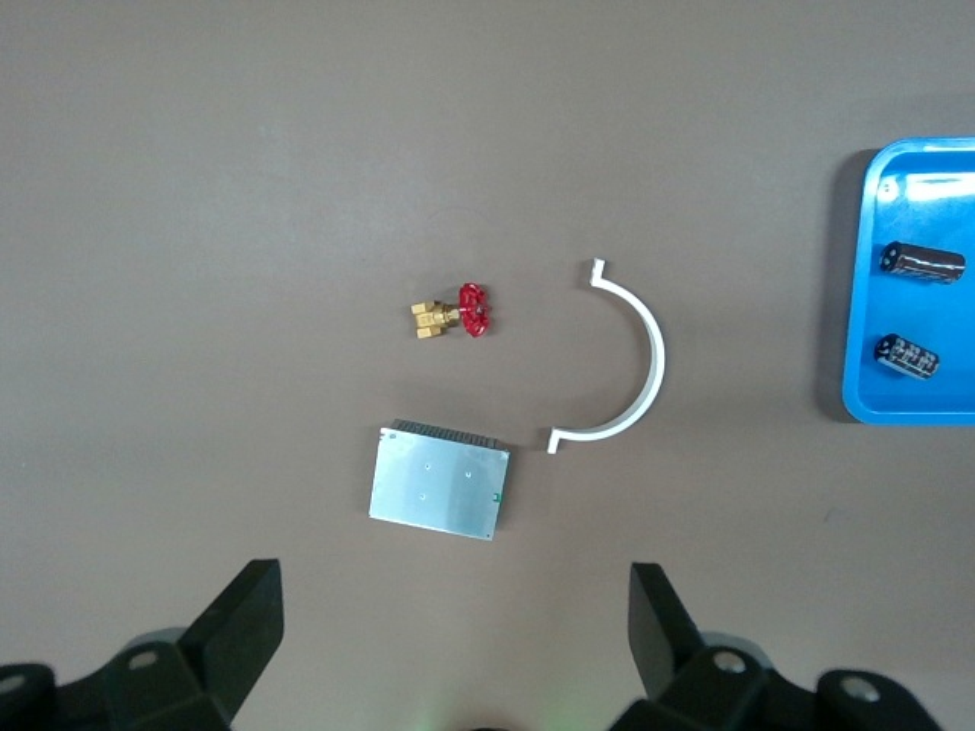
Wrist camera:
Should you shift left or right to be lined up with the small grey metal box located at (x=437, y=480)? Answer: Left
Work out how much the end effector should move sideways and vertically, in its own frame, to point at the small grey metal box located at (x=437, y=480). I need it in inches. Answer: 1.8 inches to the left, 3.3 inches down
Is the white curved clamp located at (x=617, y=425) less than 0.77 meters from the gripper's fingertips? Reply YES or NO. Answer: YES
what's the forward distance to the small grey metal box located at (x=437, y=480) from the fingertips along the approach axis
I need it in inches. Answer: About 16.8 inches
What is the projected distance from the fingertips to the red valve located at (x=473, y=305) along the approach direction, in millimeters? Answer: About 402 millimeters
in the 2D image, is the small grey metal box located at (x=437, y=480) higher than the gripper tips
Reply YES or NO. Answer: YES
